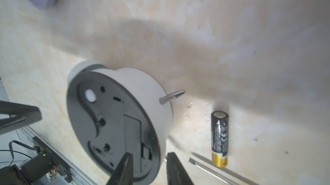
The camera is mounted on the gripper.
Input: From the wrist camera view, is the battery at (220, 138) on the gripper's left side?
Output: No
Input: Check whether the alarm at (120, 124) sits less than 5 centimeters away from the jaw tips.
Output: Yes
